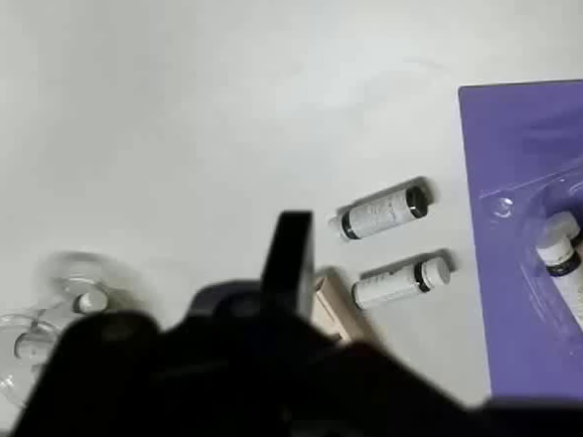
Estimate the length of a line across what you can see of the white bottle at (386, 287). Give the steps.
True span: about 8.3 cm
Opposite edges: (352, 298), (448, 268)
Apparent span = sqrt((448 - 352)^2 + (298 - 268)^2) = 101 px
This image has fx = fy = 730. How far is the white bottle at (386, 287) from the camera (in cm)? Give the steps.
Distance = focal length * true span / apparent span = 730 * 8.3 / 101 = 60.0 cm
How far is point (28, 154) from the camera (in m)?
0.644
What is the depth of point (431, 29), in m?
0.494
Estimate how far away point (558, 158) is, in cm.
50.5
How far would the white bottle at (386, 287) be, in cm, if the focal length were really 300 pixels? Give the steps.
Distance = focal length * true span / apparent span = 300 * 8.3 / 101 = 24.7 cm
